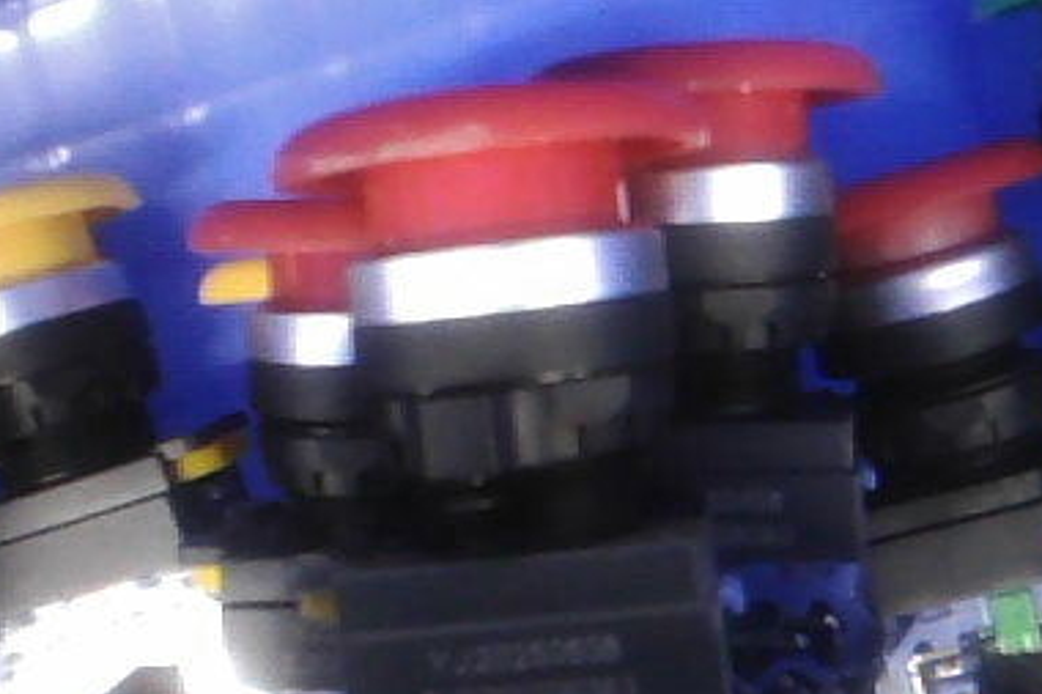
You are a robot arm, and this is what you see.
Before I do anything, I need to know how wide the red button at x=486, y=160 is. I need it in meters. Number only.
0.012

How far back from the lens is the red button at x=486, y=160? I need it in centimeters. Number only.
10.3

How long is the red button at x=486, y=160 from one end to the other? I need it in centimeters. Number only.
3.5

